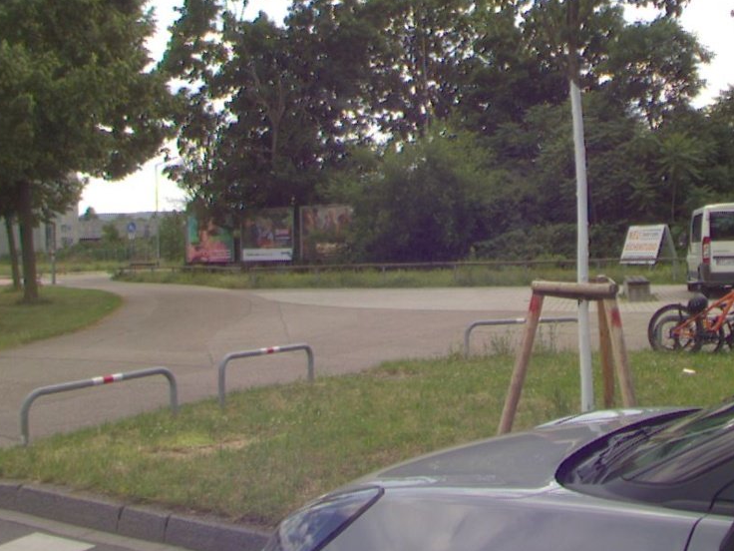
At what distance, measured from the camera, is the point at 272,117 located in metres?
50.5

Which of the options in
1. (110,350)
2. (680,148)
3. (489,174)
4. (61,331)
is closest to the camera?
(110,350)

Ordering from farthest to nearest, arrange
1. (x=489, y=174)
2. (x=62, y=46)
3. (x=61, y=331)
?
(x=489, y=174), (x=62, y=46), (x=61, y=331)

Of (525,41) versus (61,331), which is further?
(61,331)

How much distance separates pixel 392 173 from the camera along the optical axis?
146 ft

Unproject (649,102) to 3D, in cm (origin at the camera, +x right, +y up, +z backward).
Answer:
(1486, 872, -5027)

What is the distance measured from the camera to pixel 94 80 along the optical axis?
18326mm

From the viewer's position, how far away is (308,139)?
50623 millimetres

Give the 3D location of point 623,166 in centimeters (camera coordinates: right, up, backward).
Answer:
(1157, 473, -4323)

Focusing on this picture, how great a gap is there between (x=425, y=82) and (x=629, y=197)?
1063 inches

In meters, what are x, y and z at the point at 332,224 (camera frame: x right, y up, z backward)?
(-1.65, 2.51, -49.61)

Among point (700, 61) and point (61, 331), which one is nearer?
point (61, 331)

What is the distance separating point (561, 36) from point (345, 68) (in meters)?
47.5

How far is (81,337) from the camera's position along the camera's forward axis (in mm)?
17518

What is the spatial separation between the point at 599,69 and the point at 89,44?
107ft

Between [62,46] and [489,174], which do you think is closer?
[62,46]

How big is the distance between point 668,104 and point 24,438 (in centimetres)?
4409

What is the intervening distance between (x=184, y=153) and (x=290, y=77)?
23.7 ft

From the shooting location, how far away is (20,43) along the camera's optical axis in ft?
64.8

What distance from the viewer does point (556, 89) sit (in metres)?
52.9

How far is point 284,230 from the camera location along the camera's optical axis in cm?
5179

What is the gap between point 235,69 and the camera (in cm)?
5442

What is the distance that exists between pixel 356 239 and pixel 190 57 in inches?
629
